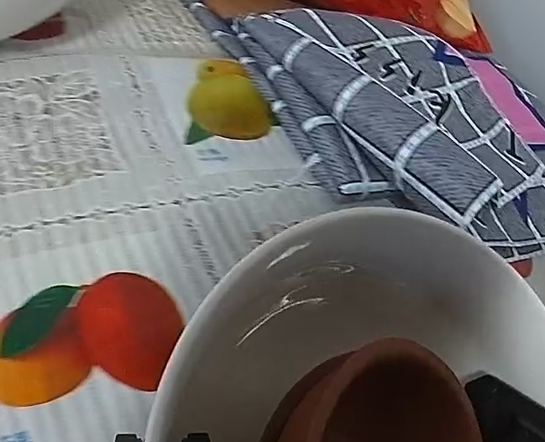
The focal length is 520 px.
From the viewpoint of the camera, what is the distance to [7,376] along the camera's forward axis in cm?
16.3

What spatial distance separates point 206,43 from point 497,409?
291 mm

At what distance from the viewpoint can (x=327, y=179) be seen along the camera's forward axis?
0.894ft

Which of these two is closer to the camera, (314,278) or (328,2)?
(314,278)

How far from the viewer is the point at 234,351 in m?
0.113

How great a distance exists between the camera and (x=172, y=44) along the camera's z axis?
1.073ft

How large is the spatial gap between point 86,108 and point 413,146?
16.6 centimetres

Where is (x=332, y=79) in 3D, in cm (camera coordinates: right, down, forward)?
(3.3, -7.4, 26.3)

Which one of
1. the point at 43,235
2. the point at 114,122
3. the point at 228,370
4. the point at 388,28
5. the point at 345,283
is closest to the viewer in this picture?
the point at 228,370

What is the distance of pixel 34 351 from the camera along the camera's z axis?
0.567ft

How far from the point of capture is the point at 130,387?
17.9 centimetres

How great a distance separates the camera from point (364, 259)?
0.434 ft

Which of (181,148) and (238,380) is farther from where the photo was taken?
(181,148)

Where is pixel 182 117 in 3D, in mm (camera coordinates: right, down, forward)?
(-48, -58, 280)

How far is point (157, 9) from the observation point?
35.2 cm

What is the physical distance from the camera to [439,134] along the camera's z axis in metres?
0.242

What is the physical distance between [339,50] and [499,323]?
0.219 metres

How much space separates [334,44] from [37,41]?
18.4 cm

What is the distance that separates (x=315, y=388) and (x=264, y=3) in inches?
13.76

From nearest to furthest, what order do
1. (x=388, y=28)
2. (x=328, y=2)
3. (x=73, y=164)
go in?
(x=73, y=164) < (x=388, y=28) < (x=328, y=2)

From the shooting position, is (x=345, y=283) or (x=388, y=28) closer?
(x=345, y=283)

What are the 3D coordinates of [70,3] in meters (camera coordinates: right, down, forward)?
(-0.134, -0.162, 0.329)
